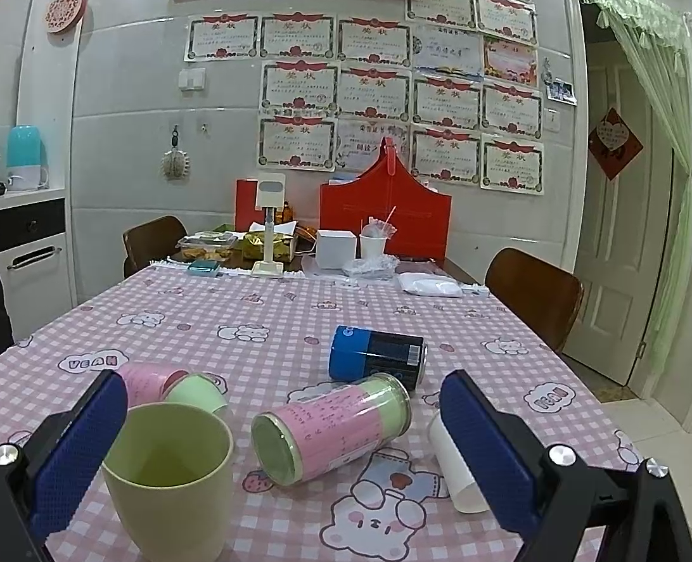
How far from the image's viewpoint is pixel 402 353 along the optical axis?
1.488 ft

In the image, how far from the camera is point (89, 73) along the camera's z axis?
1.204 m

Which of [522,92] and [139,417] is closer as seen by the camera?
[139,417]

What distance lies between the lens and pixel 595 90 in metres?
1.867

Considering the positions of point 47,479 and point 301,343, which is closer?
point 47,479

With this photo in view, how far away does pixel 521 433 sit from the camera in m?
0.085

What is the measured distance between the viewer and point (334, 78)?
4.194 ft

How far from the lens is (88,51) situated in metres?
1.174

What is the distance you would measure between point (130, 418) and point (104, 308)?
18.79 inches

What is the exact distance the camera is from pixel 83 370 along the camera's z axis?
40.4cm

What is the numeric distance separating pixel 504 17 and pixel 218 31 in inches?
44.55

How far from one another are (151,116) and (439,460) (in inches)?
59.00

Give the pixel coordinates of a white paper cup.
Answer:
(458, 468)

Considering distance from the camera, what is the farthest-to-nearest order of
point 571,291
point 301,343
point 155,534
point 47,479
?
point 571,291 → point 301,343 → point 155,534 → point 47,479

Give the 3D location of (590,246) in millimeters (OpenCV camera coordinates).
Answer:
(1562, -191, 2116)

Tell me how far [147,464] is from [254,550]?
10.0 cm

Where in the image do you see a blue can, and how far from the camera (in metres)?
(376, 351), 0.456 metres

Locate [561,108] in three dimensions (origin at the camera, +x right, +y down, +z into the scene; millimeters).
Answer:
(916, -676, 1319)

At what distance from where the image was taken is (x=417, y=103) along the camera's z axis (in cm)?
131.2
